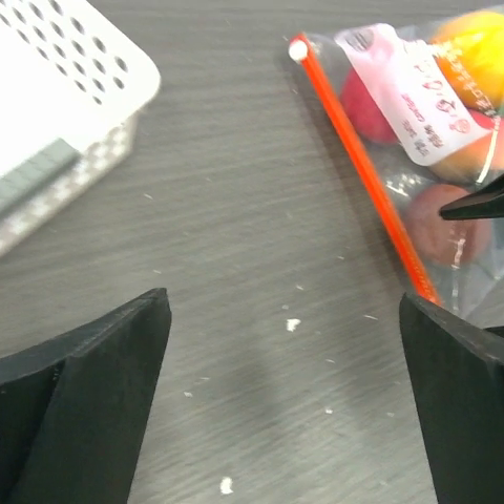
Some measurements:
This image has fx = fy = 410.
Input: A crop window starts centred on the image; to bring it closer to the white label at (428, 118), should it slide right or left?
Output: right
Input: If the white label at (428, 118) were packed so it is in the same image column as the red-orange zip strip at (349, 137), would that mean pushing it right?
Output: no
